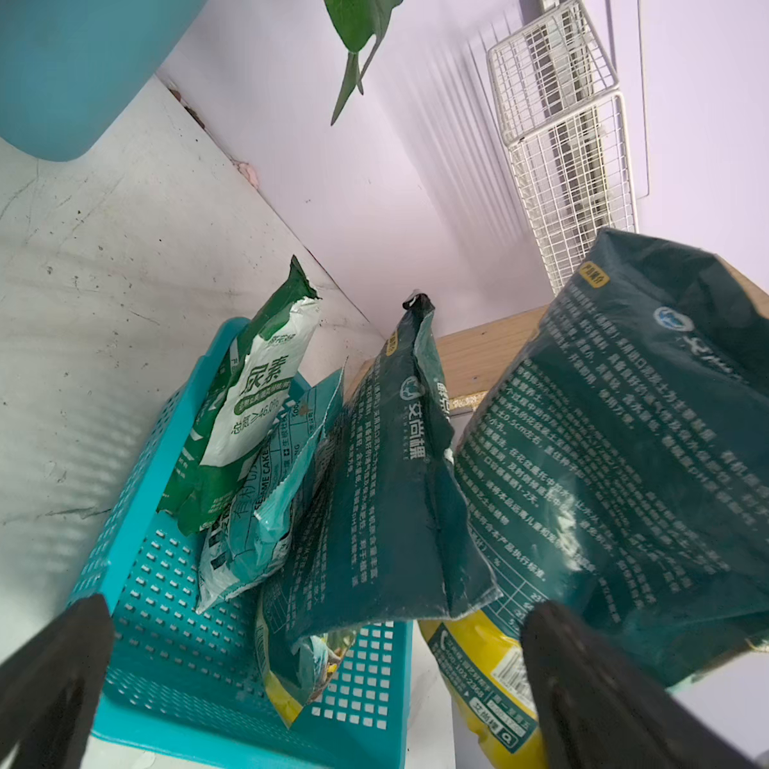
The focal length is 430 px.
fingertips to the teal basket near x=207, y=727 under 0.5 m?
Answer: yes
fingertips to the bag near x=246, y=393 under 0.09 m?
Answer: no
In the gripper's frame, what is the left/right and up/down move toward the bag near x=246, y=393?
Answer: 0.050 m to the left, then 0.047 m down
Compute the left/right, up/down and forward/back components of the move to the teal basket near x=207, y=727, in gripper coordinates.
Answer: 0.069 m to the left, then 0.201 m down, then 0.080 m forward
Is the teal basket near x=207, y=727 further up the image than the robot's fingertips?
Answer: no
